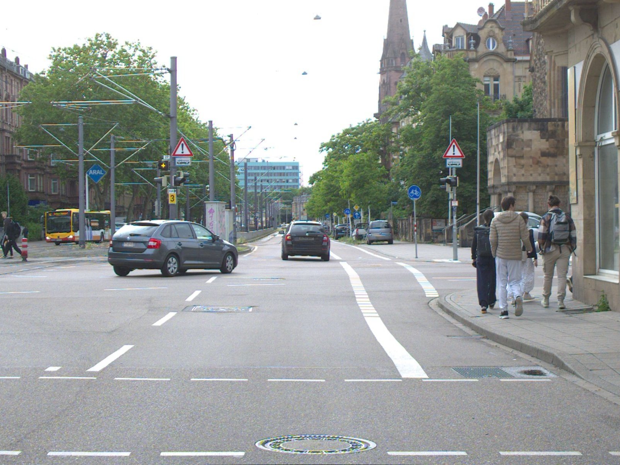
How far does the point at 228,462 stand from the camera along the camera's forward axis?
808 cm

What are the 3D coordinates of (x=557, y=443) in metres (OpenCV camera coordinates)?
(1.64, 1.39, 8.82)

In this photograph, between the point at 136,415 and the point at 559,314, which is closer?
the point at 136,415

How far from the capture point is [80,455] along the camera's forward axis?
827 cm

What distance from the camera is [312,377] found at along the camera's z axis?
12591mm

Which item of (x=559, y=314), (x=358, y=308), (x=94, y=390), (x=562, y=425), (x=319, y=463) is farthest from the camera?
(x=358, y=308)

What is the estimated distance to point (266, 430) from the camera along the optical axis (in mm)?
9410

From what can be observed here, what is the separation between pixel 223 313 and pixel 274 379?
9405mm

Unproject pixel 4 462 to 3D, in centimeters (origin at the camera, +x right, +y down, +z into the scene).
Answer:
(-183, 137, 796)

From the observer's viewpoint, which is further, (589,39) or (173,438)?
(589,39)

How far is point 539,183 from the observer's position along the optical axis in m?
71.9

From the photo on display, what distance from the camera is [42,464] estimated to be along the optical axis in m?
7.93

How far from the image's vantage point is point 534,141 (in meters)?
71.9

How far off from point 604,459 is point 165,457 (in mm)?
2699

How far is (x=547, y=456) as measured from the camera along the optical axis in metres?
8.38

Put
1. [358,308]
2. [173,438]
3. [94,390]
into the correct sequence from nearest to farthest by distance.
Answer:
[173,438]
[94,390]
[358,308]

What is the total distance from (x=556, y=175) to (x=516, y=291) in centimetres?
5341

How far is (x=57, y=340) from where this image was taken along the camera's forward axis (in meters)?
16.4

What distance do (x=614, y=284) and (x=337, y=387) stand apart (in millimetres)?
8875

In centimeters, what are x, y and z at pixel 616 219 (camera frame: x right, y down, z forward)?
(485, -21, 2100)

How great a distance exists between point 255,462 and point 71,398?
3.30m

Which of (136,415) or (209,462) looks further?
(136,415)

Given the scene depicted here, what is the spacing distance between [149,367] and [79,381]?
4.43 ft
